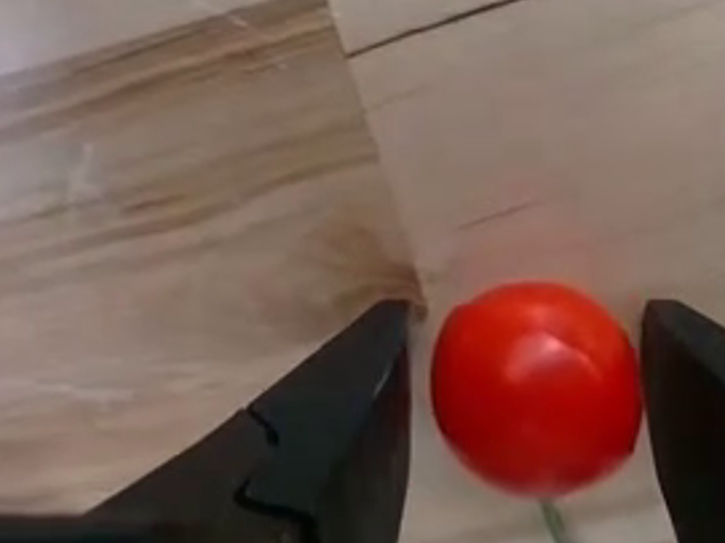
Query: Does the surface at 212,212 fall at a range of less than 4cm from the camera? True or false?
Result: False
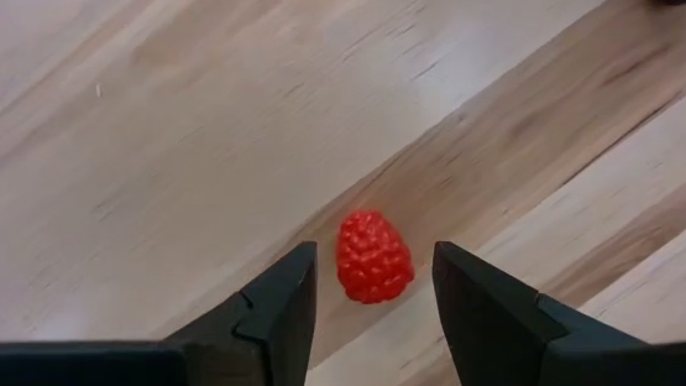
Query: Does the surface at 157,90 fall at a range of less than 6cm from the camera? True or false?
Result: False
